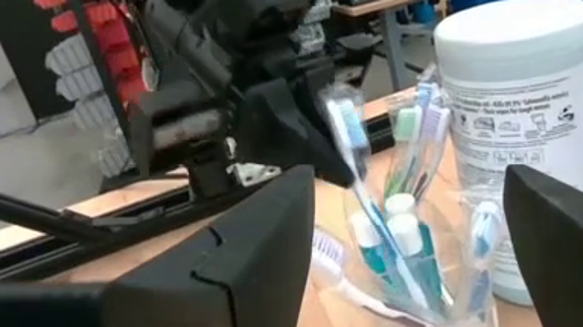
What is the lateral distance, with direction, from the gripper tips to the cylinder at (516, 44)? right by 8.1 centimetres
